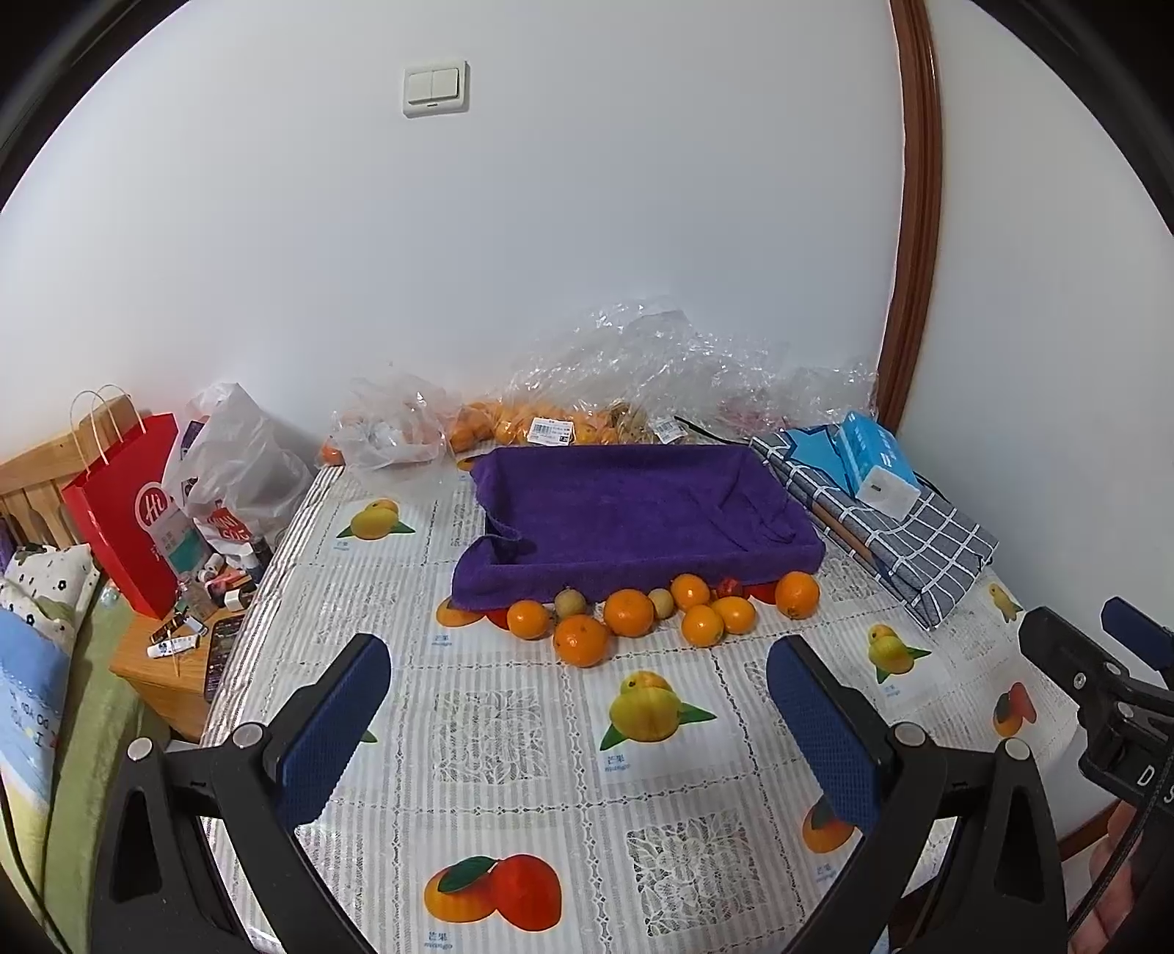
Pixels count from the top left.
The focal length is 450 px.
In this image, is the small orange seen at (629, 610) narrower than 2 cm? Nope.
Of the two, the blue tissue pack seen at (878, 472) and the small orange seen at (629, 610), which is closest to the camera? The small orange.
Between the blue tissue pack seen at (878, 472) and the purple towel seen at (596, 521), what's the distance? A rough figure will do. 35 cm.
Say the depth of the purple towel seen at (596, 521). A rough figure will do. 47 cm.
